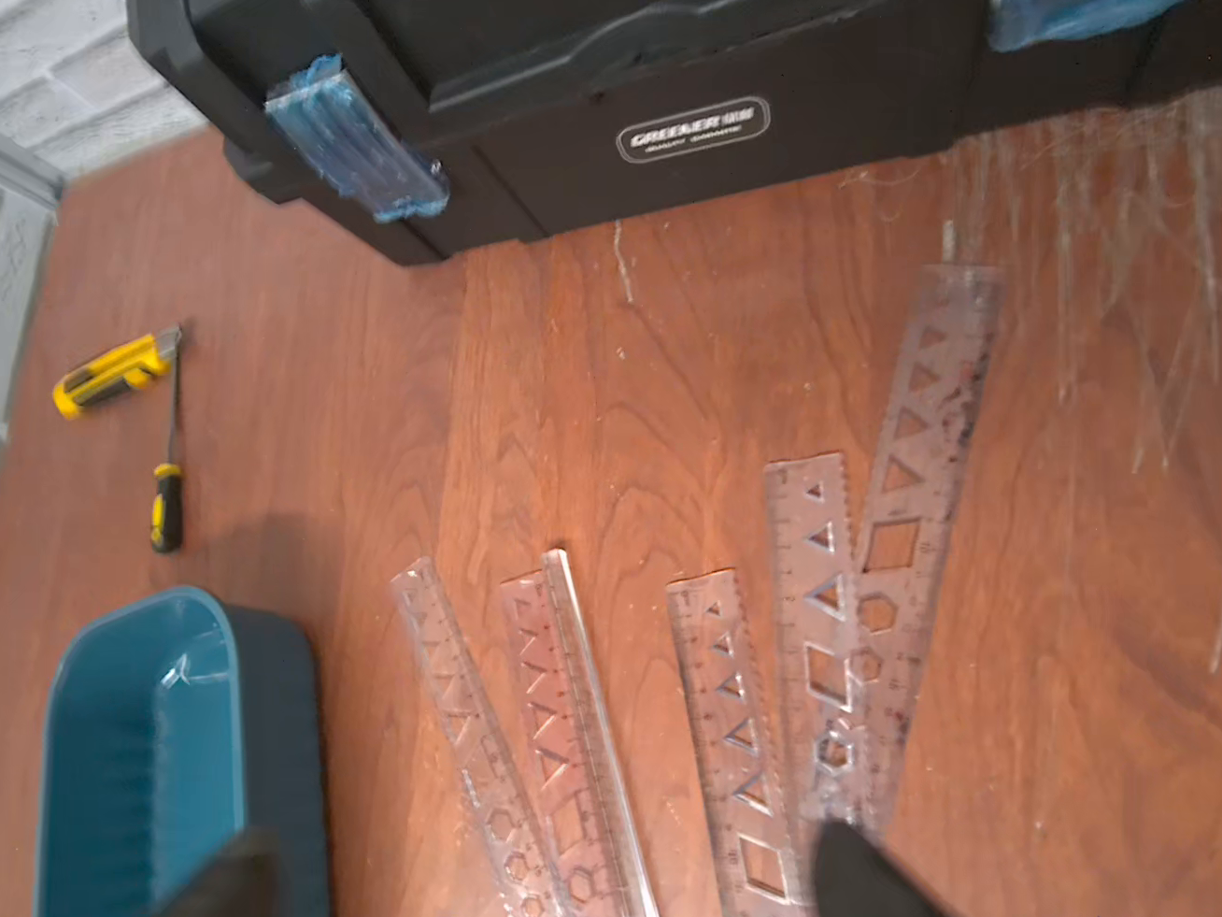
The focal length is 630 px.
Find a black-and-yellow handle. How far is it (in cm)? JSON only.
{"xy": [170, 515], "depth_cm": 44.2}
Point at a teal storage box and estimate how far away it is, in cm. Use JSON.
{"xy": [182, 753], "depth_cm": 40.3}
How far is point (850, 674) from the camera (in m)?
0.24
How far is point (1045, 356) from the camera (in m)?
0.23
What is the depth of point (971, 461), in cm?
23.8
